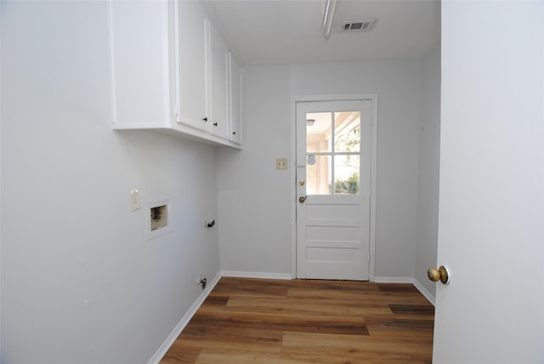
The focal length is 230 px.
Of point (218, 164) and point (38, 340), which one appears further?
point (218, 164)

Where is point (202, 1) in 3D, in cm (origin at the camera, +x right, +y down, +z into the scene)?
(-47, -122, 156)

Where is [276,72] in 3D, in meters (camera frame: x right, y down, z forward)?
(0.05, -1.22, 2.57)

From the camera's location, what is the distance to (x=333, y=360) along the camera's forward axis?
157 cm

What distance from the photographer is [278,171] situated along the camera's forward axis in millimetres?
2639

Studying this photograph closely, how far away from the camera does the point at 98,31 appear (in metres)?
1.10

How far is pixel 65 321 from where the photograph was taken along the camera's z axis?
38.0 inches

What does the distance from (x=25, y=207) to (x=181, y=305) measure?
141 cm

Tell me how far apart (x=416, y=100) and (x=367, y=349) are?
237 cm

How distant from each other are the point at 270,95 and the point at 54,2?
6.21 ft

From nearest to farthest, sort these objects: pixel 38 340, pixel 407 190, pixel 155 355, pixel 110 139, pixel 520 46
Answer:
pixel 520 46 → pixel 38 340 → pixel 110 139 → pixel 155 355 → pixel 407 190

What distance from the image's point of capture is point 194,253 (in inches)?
83.5

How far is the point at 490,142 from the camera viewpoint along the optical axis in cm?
58

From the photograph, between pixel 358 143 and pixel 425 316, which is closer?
pixel 425 316

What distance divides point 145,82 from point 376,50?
2.14 meters

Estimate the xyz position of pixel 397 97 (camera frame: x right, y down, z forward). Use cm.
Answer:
(134, -90, 247)

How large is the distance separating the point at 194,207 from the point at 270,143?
109 cm

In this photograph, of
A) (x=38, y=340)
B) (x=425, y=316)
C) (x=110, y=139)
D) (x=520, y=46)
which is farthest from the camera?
(x=425, y=316)

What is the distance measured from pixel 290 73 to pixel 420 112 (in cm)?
145

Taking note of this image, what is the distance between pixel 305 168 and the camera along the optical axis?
2609 millimetres

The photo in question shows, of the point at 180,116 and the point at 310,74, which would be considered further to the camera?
the point at 310,74

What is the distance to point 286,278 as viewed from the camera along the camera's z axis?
2693 millimetres

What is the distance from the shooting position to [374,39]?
6.79 feet
